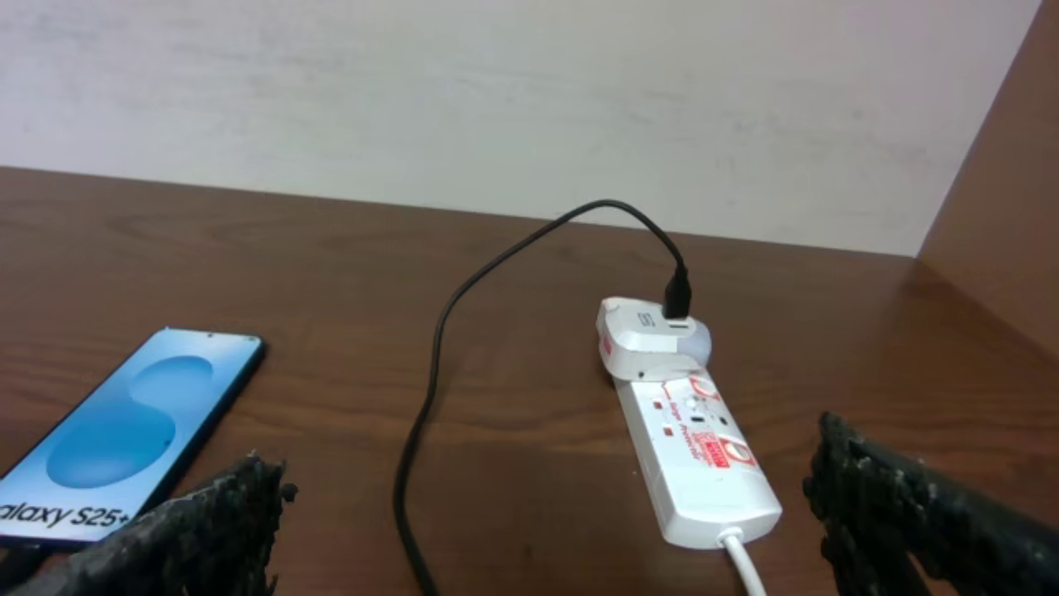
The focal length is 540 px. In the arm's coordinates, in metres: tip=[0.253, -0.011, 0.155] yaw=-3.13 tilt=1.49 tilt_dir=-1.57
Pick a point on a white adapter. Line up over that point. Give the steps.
White adapter: pixel (652, 331)
Going straight down, the gripper lands: below the image
Offset right in the image ≈ 0.097 m
Offset up in the image ≈ 0.226 m
Image right, in the arm's axes = (cos(yaw), sin(yaw)) = (cos(-3.13), sin(-3.13)) = (-1.000, -0.012)
Image up, in the arm's axes = (-sin(yaw), cos(yaw)) = (0.012, -1.000)
Move = offset right × image right + offset up × image up = 0.097 × (-1.000, -0.012) + 0.226 × (0.012, -1.000) = (-0.094, -0.227) m
Goal = tip + move = (0.253, -0.011) + (-0.094, -0.227) = (0.159, -0.238) m
Length of the move = √((-0.094)² + (-0.227)²) = 0.246 m
Lined up before moving (within 0.02 m)? 0.246 ≥ 0.02, so no
